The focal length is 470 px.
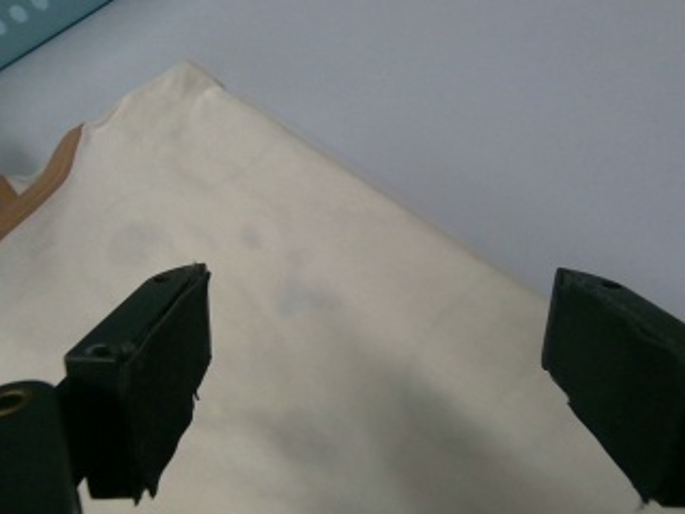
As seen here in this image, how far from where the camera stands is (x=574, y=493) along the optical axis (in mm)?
132

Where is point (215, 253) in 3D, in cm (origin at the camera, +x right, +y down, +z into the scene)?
(-5.3, -0.1, 19.2)

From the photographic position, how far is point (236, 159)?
0.719 feet

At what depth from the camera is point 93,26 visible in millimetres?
305

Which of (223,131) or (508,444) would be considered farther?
(223,131)

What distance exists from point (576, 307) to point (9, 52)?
1.162 ft

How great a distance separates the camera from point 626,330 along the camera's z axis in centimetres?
7.6

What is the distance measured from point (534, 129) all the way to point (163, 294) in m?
0.177

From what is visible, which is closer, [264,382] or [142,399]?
[142,399]

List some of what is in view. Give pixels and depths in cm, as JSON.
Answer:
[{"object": "plain cream cloth", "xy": [328, 322], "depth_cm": 16.9}]

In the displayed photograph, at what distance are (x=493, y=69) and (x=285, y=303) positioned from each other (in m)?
0.151

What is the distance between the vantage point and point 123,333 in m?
0.069

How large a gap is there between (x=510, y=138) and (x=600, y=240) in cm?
5.9

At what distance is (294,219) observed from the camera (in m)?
0.195

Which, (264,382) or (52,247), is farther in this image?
(52,247)

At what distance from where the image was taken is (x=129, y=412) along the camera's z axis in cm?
6.3

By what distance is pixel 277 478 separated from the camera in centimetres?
14.5

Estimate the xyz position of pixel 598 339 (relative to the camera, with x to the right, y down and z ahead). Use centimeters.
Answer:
(4.5, 1.5, 8.3)
